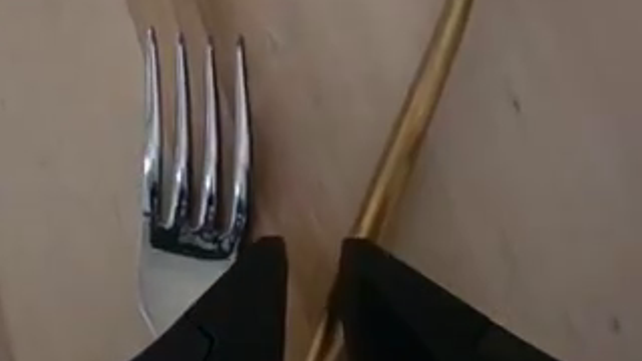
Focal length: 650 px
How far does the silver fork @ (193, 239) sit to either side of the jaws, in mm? Approximately 24 millimetres left.
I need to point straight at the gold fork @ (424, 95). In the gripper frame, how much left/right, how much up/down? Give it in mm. It's 19 millimetres right and 26 millimetres up.
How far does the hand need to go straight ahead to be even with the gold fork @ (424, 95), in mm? The gold fork @ (424, 95) is 20 millimetres ahead.
